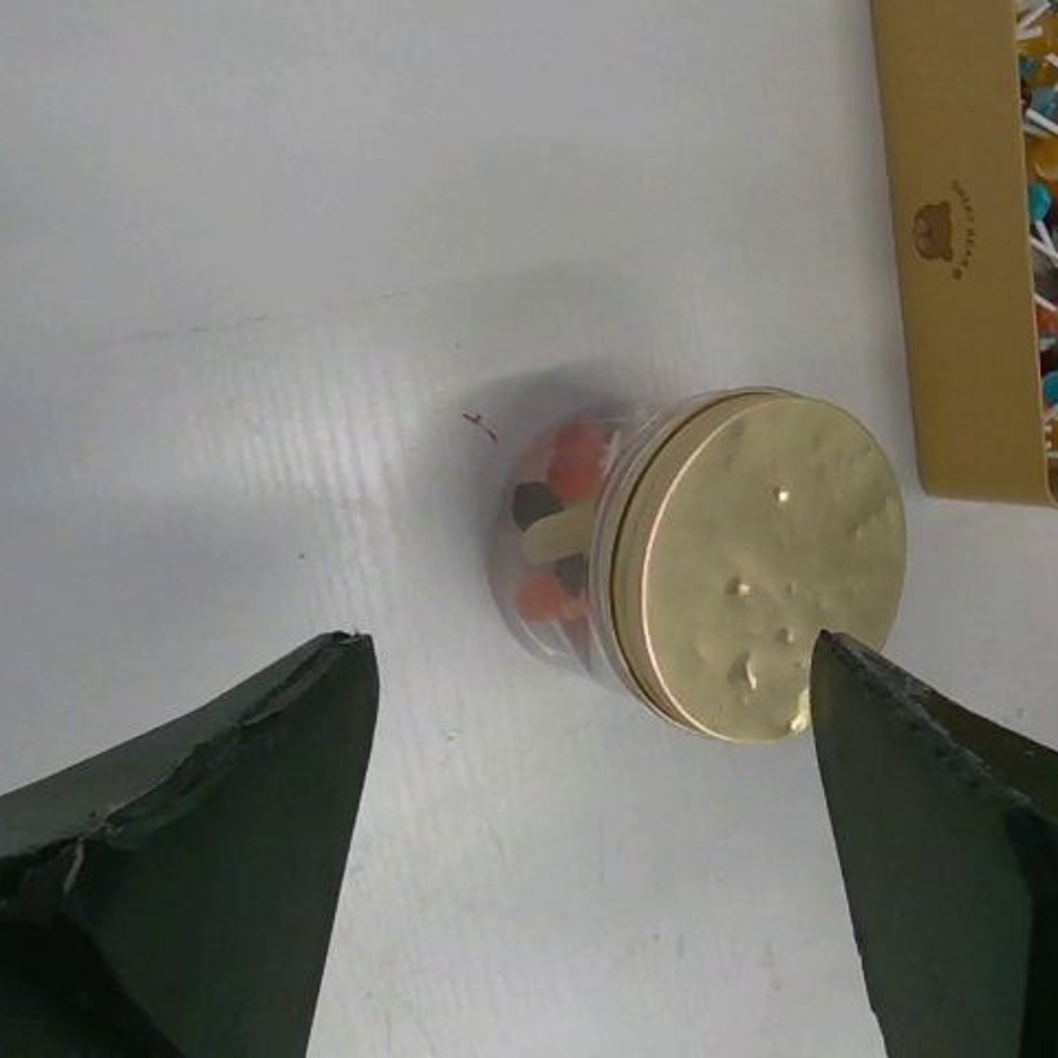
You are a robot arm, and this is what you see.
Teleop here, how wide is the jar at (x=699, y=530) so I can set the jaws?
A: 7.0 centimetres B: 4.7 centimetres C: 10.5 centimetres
C
